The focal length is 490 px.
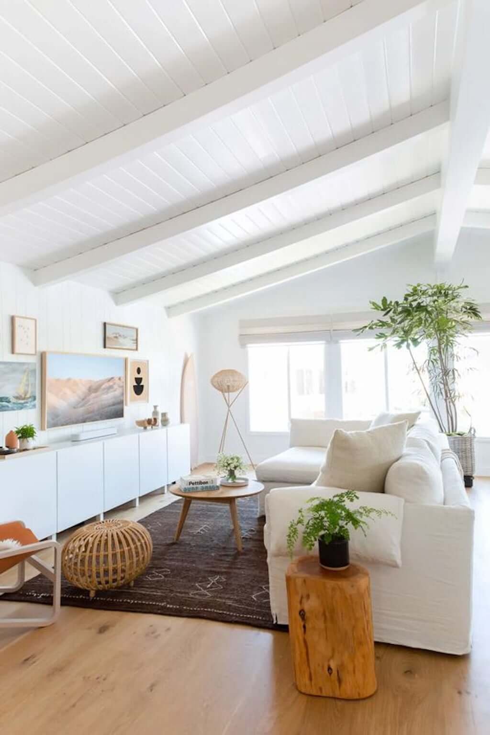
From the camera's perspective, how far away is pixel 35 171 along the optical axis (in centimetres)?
272

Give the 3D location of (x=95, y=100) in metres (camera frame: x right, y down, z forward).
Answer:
(-0.71, -1.27, 2.34)

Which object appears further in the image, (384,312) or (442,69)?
(384,312)

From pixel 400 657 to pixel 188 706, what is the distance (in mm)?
933

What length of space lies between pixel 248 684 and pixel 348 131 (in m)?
3.17

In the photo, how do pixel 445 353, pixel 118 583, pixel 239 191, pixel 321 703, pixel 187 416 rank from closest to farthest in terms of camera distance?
pixel 321 703, pixel 118 583, pixel 239 191, pixel 445 353, pixel 187 416

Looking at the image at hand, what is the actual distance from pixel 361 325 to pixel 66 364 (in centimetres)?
384

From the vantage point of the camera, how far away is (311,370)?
6922 mm

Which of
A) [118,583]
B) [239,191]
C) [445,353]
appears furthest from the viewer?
[445,353]

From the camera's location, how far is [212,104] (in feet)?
7.88

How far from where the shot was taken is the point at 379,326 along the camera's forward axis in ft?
18.5

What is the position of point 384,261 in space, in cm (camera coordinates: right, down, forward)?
(183, -140, 649)

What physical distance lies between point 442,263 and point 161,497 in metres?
4.42

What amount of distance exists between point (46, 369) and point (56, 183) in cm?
193

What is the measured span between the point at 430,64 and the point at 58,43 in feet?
6.58

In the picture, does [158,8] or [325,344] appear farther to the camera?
[325,344]

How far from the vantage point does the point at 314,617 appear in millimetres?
1925

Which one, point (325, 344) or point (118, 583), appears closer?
point (118, 583)

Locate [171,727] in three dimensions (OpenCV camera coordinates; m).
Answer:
(-0.26, 1.26, 1.72)

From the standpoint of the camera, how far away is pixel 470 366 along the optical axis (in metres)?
6.11

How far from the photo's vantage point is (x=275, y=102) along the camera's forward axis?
2824 millimetres

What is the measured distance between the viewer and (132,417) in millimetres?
5523

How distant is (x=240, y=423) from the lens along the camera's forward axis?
7.21m
